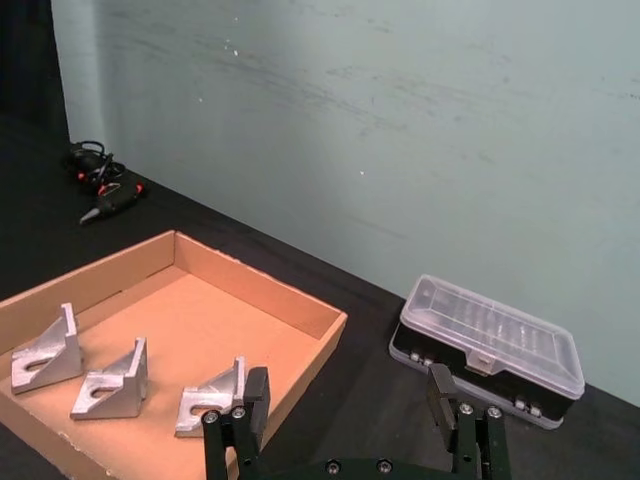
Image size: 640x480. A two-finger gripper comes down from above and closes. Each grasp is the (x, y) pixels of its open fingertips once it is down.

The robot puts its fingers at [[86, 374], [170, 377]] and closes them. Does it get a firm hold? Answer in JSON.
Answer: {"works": true}

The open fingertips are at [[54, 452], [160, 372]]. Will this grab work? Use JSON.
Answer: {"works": false, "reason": "blocked"}

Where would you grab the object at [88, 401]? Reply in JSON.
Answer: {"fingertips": [[113, 444], [154, 338]]}

